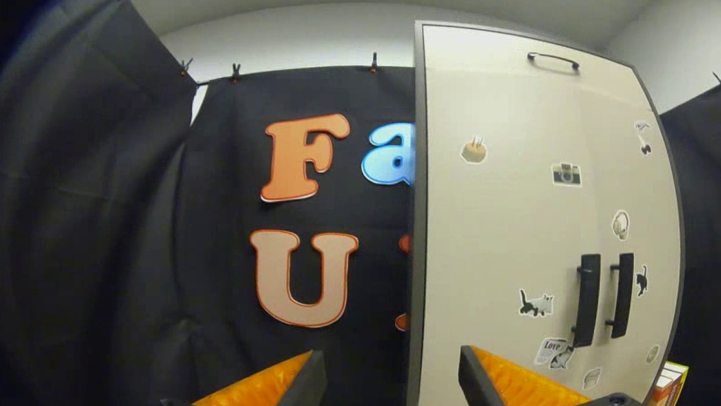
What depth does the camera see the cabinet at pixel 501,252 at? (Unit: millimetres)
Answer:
~339 mm
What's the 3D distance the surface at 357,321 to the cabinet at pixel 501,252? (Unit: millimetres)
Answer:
~532 mm
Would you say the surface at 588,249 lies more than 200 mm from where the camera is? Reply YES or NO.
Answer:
YES
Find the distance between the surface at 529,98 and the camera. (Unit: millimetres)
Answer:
~409 mm
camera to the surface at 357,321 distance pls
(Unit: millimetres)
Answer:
~735 mm
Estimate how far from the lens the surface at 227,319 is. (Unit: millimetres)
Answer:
~777 mm
